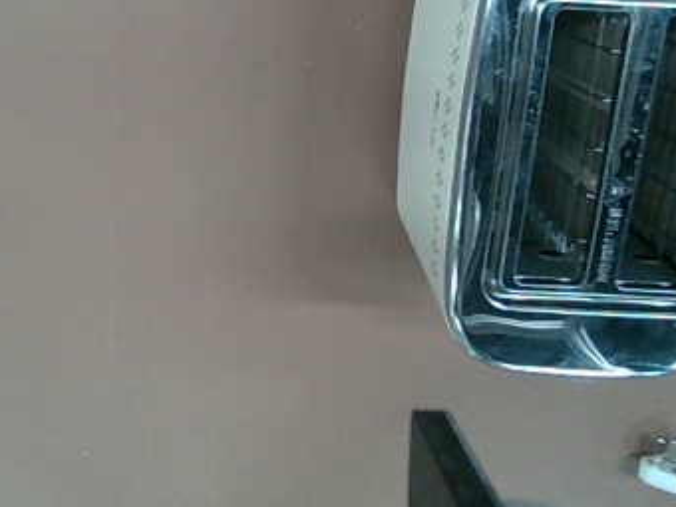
Q1. What left-right shift would put the TCP in line with the toaster located at <609, 32> in centimeters? Round it. Don't use digits.
A1. Right nineteen centimetres

Q2. Measure how far the toaster located at <609, 32> sits above or below the gripper's centerline in the wrist view. Measure in centimeters. Round it. Don't use digits.
A2. Up nine centimetres

Q3. If the hand keeps moving straight where it points, how far until the fingertips are level with the toaster located at <609, 32> in centimeters? Round it. Don't use digits.
A3. Twenty-one centimetres

